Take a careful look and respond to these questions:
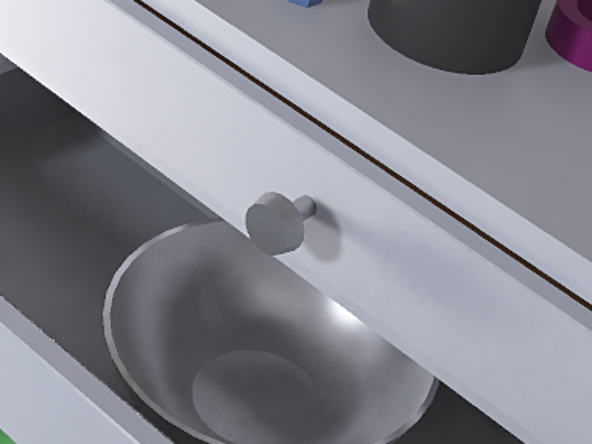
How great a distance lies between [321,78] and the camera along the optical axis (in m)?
0.563

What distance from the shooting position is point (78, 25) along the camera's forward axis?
635 mm

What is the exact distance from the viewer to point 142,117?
2.067ft

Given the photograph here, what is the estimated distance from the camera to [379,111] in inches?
21.77

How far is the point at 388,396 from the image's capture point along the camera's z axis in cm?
62.7

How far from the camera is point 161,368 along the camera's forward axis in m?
0.628

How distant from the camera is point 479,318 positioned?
1.756 feet
